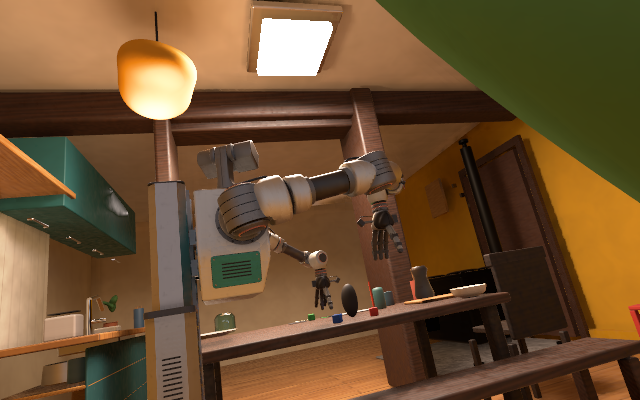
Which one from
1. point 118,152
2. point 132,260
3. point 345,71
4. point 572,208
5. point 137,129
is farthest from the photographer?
point 132,260

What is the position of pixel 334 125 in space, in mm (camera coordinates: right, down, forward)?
(150, -772, 3676)

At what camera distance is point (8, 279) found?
2770 millimetres

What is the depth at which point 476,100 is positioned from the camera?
411.3cm

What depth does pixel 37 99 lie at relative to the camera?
9.642 feet

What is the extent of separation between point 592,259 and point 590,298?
0.446 metres

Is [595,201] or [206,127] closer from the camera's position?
[206,127]

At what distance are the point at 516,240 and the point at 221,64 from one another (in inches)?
158.78

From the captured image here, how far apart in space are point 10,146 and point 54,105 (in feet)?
3.419

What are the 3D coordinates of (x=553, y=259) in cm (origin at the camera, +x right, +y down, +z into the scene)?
(269.6, 68.7, 409.5)

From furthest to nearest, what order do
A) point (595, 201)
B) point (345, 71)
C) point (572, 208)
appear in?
point (572, 208) → point (595, 201) → point (345, 71)

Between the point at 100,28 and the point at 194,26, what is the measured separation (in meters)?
0.651

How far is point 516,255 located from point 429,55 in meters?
2.181

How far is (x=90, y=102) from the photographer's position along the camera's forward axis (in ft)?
9.961

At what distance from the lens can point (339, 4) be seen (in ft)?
8.898

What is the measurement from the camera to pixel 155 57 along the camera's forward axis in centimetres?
212.7

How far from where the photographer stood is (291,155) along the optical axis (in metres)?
5.299

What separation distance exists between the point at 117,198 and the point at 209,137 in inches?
69.95

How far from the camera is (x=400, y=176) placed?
41.41 inches

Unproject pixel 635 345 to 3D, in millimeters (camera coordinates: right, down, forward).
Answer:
(1393, 642, 1566)

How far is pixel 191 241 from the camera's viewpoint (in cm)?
96.8

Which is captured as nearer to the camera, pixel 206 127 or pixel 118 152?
pixel 206 127

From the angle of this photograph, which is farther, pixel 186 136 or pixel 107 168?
pixel 107 168
